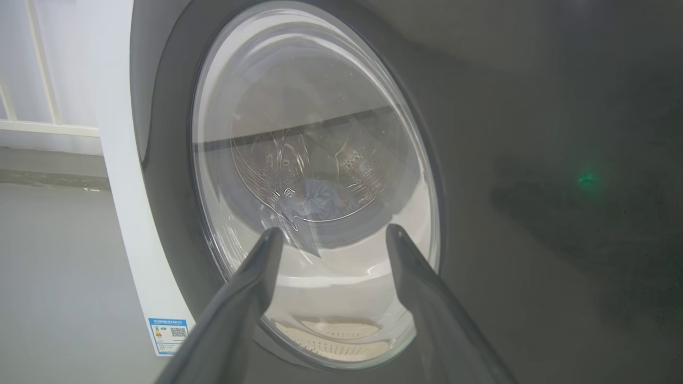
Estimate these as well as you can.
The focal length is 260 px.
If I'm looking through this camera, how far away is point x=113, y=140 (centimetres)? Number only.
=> 32.3
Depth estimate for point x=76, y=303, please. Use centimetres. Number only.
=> 59.1
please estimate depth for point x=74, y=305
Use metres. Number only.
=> 0.585
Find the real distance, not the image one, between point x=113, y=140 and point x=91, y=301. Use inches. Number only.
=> 21.5
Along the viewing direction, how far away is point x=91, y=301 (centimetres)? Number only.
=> 60.5
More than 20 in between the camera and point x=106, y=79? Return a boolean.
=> False
